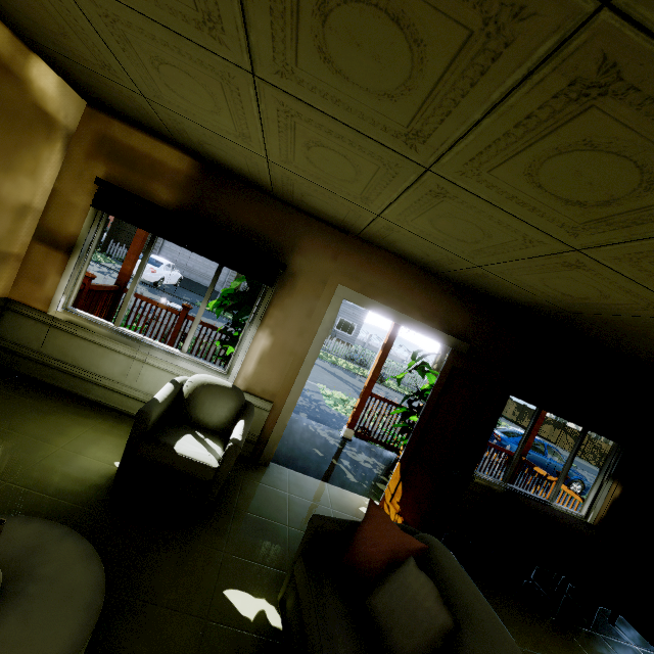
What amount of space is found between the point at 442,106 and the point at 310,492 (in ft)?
11.9

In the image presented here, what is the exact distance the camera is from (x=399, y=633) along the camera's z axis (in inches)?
61.6

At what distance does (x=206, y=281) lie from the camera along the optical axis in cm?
2373

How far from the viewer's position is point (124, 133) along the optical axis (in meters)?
3.30

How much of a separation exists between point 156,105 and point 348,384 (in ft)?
43.0

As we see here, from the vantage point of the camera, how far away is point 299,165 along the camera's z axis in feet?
8.00

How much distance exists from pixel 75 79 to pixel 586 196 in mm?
3814

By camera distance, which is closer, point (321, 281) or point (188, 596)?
point (188, 596)

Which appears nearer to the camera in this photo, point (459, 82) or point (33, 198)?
point (459, 82)

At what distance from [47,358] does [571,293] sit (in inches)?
194

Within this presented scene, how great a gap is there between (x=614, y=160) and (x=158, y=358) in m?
3.80

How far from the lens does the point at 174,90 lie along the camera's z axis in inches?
84.8

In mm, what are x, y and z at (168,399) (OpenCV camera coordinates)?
(-1339, 607, 2756)

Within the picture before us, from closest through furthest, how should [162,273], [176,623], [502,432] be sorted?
[176,623] < [502,432] < [162,273]

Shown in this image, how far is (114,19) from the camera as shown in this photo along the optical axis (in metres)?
1.68

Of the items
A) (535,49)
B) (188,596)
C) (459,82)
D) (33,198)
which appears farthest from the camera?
(33,198)

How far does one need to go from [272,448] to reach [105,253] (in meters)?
22.7

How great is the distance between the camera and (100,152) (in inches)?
130

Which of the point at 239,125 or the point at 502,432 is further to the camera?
the point at 502,432

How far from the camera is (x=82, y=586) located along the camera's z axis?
1419 millimetres

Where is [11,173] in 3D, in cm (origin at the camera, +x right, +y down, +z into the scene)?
(-271, -132, 281)

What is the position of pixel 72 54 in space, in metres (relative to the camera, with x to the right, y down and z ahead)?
(-1.80, -1.92, 2.31)

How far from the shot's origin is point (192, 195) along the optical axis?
3.42m
